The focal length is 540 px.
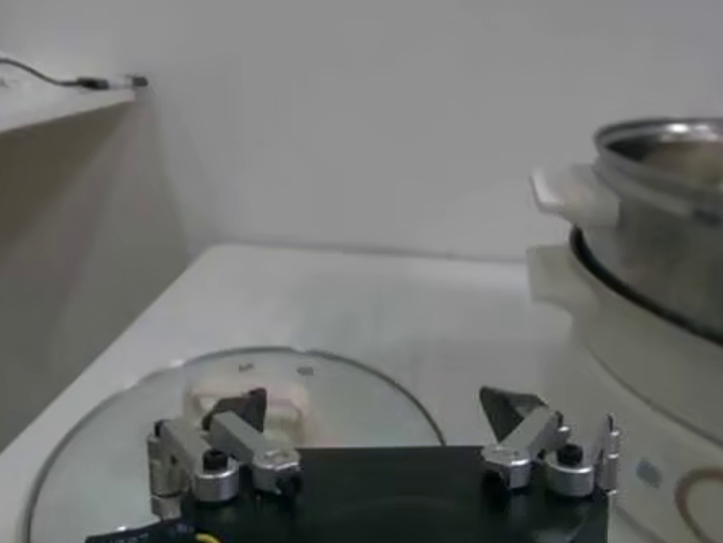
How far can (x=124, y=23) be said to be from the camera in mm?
674

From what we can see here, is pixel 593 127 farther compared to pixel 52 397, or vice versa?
pixel 52 397

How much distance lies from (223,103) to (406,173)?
0.257 metres

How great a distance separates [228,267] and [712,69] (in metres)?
0.612

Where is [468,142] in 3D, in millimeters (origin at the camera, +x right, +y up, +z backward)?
(133, 161, -675)

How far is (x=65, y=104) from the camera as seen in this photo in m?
0.571

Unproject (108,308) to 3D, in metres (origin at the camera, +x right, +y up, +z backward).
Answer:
(-0.408, -0.059, -0.846)

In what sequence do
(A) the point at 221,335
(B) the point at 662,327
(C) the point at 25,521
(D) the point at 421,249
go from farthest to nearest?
(D) the point at 421,249 → (A) the point at 221,335 → (C) the point at 25,521 → (B) the point at 662,327

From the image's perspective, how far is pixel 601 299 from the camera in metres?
0.332

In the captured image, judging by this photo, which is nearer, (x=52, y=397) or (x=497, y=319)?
(x=497, y=319)

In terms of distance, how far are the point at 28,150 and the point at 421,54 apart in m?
0.572

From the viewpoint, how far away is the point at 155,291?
822 millimetres

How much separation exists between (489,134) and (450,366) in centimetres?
31.5

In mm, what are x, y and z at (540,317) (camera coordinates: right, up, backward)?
(194, -50, -590)

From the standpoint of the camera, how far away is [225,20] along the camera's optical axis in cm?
65.7

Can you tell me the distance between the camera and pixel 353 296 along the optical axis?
0.626m

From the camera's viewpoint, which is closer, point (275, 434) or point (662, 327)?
point (662, 327)

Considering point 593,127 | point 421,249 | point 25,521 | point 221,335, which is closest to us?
point 25,521

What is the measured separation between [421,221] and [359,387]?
0.319 meters

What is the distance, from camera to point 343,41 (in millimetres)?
648

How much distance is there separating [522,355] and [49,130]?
694mm

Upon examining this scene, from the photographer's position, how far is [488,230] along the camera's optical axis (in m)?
0.714

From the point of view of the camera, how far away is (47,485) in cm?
35.8
